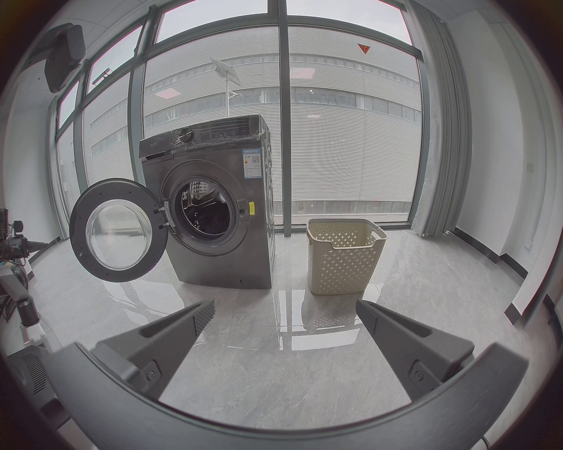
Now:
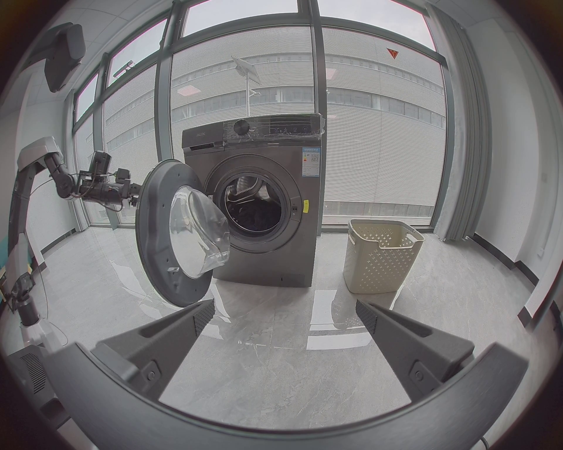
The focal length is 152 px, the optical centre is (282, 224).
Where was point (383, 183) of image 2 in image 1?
[354, 180]
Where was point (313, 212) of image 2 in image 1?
[260, 214]
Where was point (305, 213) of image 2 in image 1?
[252, 215]
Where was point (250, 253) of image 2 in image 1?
[208, 256]
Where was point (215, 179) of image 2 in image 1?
[169, 185]
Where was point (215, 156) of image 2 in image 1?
[166, 164]
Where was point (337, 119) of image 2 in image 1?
[303, 117]
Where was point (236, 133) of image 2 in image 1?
[182, 141]
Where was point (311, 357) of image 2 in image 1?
[263, 360]
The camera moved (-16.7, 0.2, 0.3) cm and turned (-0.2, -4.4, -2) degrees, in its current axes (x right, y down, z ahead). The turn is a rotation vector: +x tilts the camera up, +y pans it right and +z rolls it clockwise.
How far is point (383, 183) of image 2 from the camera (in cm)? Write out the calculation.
Same point in image 1: (354, 180)
Lens distortion: too large to triangulate
Depth ~ 123.1 cm
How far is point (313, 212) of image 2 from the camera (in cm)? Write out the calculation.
Same point in image 1: (260, 214)
Lens distortion: small
With the camera's turn undone = (260, 214) rotated by (0.2, 4.4, 2) degrees = (272, 213)
Parallax in x = 272 - 313 = -41 px
Pixels from centre = 272 - 282 = -10 px
Depth = (focal length * move right - pixels from centre * move ahead) / parallax = (152 * (-16.7) - (-10) * 0.3) / (-41) = (-2538.4 - (-3)) / (-41) = -2535.4 / (-41) = 61.8 cm
